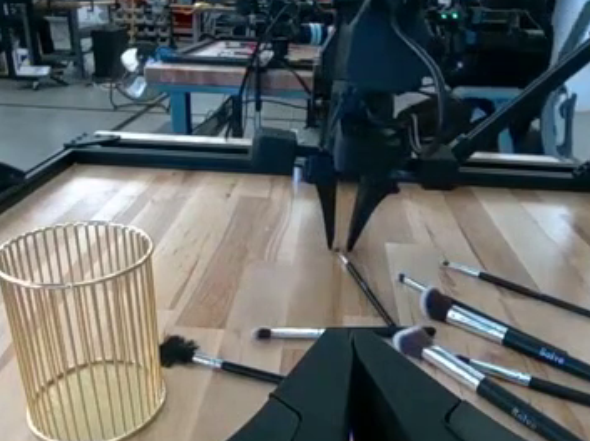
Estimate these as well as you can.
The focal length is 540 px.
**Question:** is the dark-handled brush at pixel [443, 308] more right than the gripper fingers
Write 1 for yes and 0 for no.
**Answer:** 1

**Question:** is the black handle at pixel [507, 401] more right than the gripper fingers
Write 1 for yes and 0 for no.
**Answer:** 1

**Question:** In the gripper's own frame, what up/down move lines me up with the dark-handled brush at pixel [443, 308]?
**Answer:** Down by 118 millimetres.

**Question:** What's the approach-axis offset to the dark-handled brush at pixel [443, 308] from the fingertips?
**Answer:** 285 millimetres.

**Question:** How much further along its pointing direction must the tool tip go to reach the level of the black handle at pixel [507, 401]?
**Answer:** 185 millimetres.

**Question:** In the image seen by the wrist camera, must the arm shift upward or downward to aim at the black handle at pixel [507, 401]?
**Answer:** Down.

